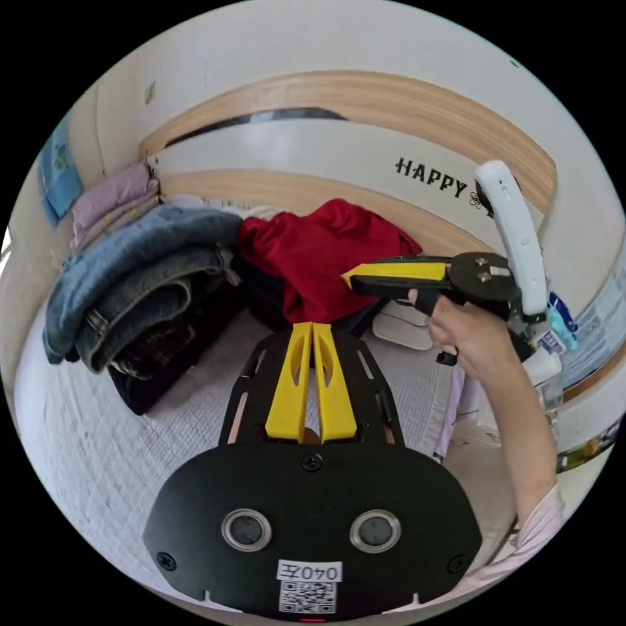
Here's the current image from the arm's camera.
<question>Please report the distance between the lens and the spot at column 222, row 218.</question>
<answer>Roughly 27.2 cm</answer>
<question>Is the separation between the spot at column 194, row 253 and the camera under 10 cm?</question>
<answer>Nope</answer>
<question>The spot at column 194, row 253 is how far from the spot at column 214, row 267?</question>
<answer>Roughly 4.0 cm</answer>
